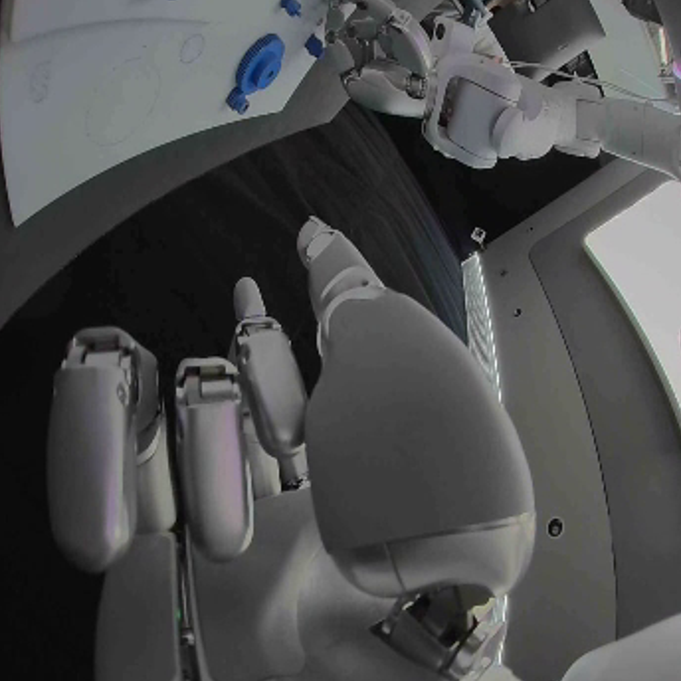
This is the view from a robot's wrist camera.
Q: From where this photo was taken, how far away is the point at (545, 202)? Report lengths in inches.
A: In this image, the depth of the point at (545, 202) is roughly 93.2 in.
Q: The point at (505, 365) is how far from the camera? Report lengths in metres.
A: From where the picture was taken, the point at (505, 365) is about 1.783 m away.
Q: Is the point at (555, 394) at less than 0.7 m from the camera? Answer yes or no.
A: No.
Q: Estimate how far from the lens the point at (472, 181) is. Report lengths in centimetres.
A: Looking through the camera, the point at (472, 181) is about 237.4 cm away.
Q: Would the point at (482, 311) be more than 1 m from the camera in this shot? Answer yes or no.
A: Yes.
